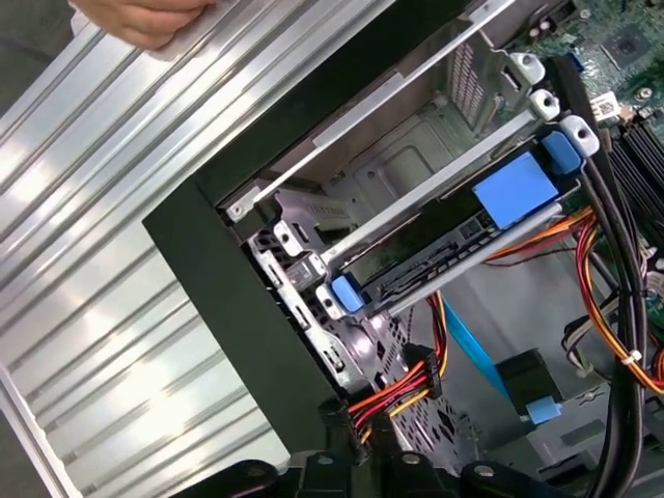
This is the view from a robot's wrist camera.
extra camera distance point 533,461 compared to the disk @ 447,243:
9 centimetres
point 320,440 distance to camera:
18 centimetres
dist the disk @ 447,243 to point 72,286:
40 centimetres
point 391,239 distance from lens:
18 centimetres
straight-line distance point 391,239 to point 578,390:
18 centimetres
